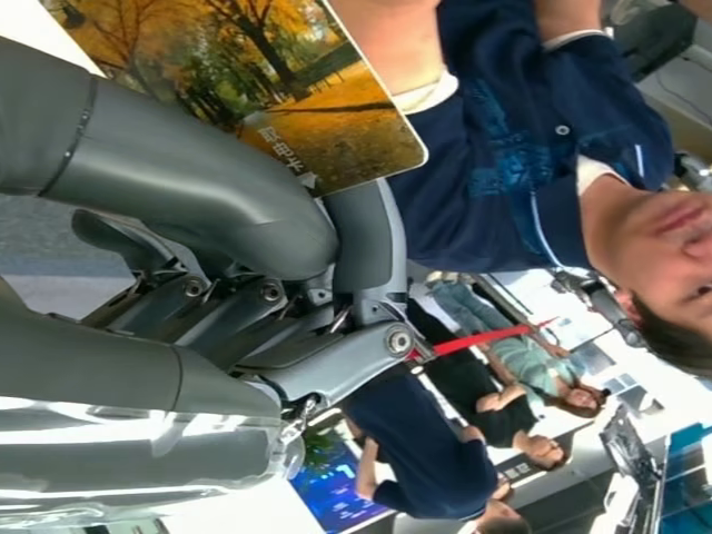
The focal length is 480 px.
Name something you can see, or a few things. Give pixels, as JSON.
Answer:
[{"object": "card", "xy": [270, 83]}]

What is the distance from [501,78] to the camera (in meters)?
0.59

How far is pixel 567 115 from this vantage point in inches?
24.18

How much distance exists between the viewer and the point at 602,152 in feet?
2.03

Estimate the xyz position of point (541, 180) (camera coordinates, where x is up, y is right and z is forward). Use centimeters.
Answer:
(10.3, 22.1, 57.4)

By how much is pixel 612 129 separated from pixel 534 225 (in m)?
0.20

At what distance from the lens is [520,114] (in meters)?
0.58

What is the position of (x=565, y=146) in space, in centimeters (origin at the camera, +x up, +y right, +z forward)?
(14.9, 25.9, 59.4)

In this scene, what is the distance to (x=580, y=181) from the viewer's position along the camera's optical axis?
57.5 cm

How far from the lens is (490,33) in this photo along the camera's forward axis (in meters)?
0.60

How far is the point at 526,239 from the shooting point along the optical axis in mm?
578

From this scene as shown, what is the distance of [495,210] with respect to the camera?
56.7 centimetres
